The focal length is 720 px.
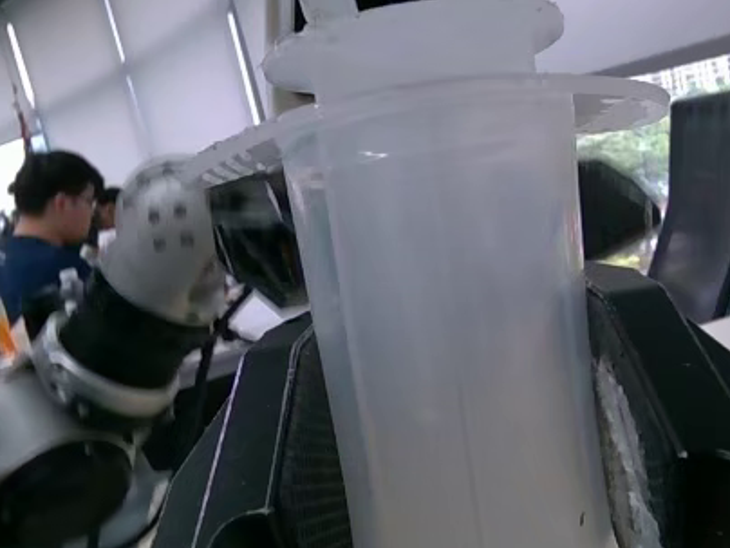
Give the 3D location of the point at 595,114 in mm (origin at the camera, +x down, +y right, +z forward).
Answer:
(-20, 29, 90)

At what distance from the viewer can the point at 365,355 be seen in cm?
8.1

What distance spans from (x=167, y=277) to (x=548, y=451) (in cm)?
23.7

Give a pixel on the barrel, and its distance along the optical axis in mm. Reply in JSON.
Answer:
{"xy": [441, 375], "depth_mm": 79}

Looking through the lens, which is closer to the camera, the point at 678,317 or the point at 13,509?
the point at 678,317

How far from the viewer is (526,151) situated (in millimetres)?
77

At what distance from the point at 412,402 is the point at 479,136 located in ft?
0.099

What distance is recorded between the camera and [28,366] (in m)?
0.340

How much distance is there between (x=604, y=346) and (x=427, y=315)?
2.1cm

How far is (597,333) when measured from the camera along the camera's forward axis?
0.272 feet

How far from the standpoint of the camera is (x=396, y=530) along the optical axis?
0.083 meters

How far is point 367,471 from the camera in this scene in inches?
3.26

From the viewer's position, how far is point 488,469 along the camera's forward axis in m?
0.080

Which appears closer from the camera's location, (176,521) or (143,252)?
(176,521)

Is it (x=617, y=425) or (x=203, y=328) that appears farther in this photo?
(x=203, y=328)

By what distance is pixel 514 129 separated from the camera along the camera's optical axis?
0.249 feet

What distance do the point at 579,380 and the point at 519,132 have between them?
0.029 metres

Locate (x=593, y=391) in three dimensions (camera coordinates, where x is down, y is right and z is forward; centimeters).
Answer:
(1.4, 2.8, 8.5)
